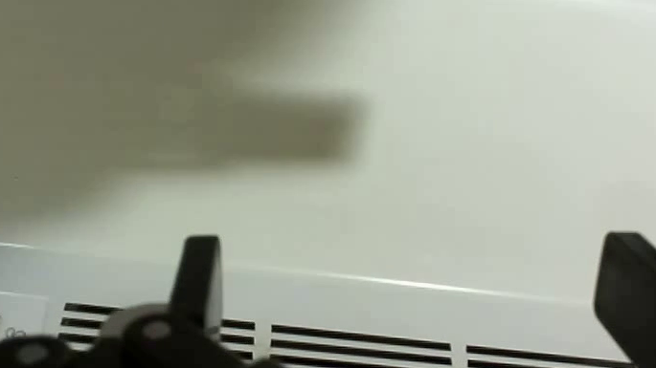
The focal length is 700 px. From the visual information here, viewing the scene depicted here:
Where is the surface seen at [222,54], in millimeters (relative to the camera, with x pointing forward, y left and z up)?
(254, 39, 47)

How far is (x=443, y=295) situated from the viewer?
33.4cm

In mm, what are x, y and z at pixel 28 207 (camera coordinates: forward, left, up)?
(292, 128, -10)

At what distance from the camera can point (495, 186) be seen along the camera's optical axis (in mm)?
301

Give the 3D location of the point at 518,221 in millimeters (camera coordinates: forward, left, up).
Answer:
(313, -83, -16)

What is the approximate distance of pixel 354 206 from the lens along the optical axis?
0.303m

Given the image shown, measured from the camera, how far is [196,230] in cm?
30.5

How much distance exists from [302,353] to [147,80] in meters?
0.135

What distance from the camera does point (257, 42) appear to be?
0.251m

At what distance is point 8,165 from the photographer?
0.914ft

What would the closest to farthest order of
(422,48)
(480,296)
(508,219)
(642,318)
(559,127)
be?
(642,318) < (422,48) < (559,127) < (508,219) < (480,296)

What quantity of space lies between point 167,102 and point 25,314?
11.2cm

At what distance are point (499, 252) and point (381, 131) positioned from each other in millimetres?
88

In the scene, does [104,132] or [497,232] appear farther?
[497,232]

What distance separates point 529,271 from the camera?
332 mm

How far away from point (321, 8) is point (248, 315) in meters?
0.140

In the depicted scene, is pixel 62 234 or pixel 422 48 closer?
pixel 422 48

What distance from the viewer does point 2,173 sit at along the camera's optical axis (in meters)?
0.280

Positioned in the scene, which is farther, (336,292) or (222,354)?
(336,292)

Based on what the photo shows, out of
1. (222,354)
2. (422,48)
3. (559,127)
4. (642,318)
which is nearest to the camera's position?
(222,354)

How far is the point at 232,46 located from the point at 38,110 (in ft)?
0.263

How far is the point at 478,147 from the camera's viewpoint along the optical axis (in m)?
0.288
